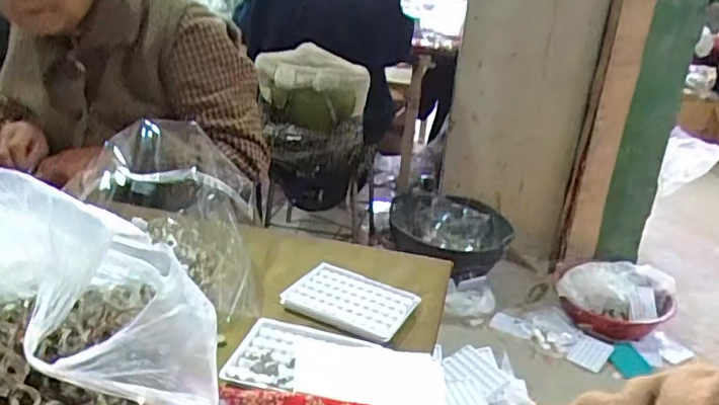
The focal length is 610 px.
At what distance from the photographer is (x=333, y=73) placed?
176.1 cm

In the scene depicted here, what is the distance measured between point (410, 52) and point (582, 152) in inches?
35.30

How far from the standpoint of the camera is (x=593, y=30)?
1.28 meters

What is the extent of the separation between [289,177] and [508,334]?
2.734 ft

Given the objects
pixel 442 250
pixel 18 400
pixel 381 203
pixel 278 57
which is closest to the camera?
pixel 18 400

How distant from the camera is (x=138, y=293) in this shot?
0.57 m

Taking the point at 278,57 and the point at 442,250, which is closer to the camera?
the point at 278,57

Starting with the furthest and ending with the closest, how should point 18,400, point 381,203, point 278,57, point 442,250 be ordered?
point 381,203 > point 442,250 > point 278,57 > point 18,400

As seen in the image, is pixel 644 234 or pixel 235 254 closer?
pixel 235 254

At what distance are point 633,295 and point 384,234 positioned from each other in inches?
35.60

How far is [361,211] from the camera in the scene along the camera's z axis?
2369 mm

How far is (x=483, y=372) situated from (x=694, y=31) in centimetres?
101.4

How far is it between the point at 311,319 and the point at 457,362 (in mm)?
592

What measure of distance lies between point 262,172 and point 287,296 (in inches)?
16.13

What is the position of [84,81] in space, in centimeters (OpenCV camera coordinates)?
(-42.9, -18.9, 94.8)

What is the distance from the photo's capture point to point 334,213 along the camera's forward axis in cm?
221.4

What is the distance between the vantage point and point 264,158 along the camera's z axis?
40.13 inches

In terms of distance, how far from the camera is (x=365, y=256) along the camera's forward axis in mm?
756

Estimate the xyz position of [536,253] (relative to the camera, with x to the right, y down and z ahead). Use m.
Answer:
(0.671, 0.194, 2.307)

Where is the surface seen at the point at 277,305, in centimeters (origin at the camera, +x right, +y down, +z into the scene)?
(-8.7, 11.0, 64.9)

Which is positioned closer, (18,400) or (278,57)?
(18,400)

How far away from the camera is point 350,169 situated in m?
1.84

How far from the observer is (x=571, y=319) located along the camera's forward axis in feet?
5.86
